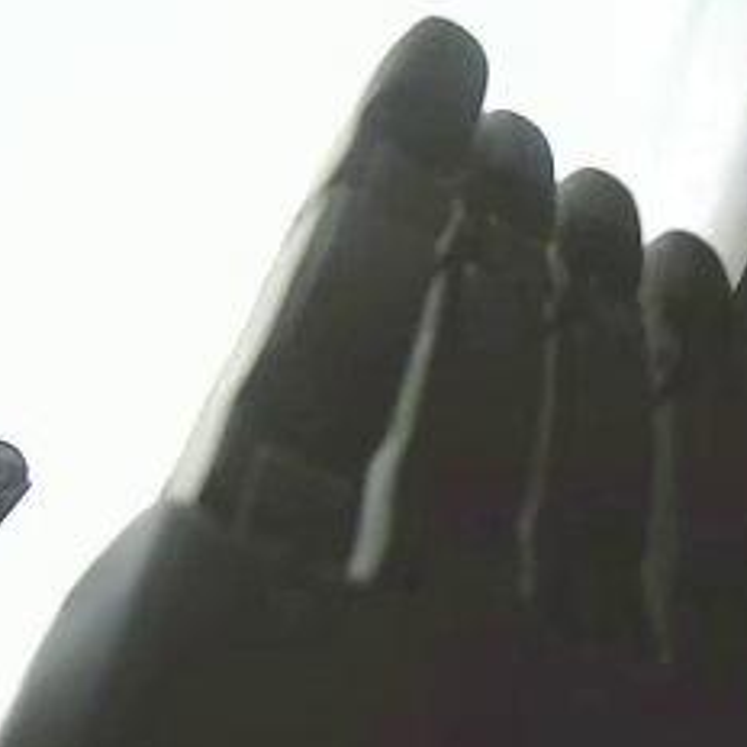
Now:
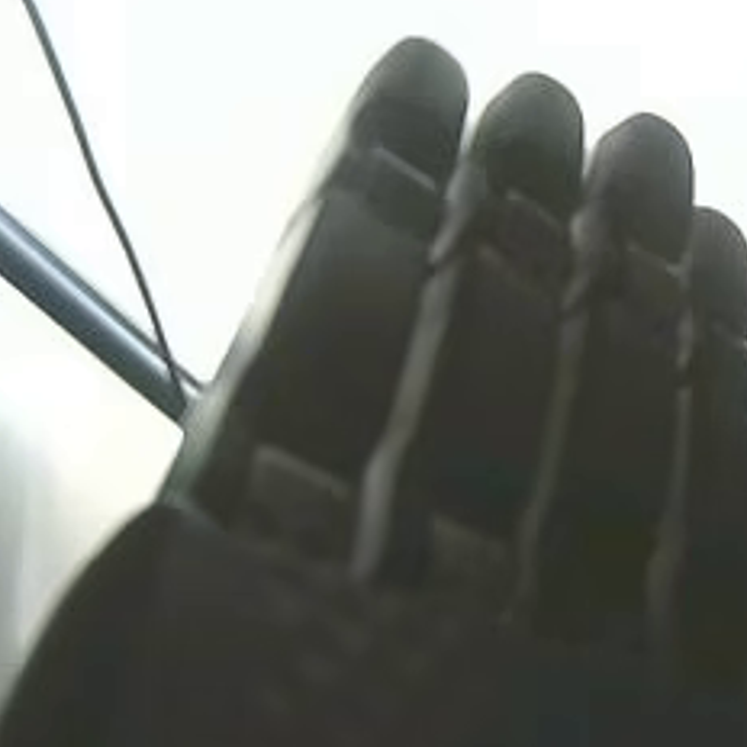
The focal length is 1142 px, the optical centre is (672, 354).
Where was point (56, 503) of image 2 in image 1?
out of view
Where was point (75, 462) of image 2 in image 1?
out of view
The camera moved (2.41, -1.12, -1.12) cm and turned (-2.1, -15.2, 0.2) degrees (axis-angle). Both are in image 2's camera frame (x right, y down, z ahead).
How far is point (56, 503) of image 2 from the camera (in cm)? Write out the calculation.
Same point in image 1: out of view, so can't triangulate
Estimated depth ≈ 51.4 cm
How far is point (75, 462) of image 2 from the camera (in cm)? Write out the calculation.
Same point in image 1: out of view, so can't triangulate
Estimated depth ≈ 50.7 cm
